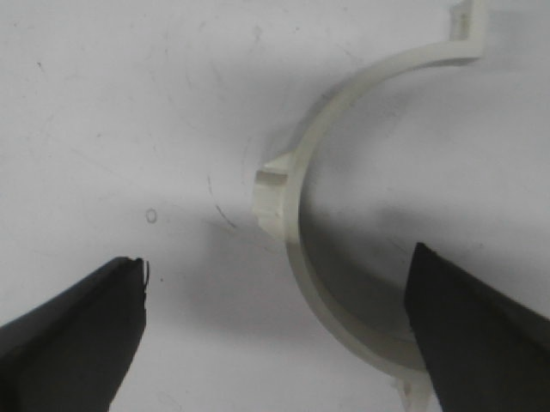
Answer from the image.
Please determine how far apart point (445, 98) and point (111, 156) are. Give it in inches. Around 5.2 inches
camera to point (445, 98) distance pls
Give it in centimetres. Around 15.9 centimetres
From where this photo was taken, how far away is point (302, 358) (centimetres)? Around 17.7 centimetres
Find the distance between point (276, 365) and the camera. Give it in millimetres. Around 179 millimetres
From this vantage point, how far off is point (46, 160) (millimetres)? Around 175 millimetres
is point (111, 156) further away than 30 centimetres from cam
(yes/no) No
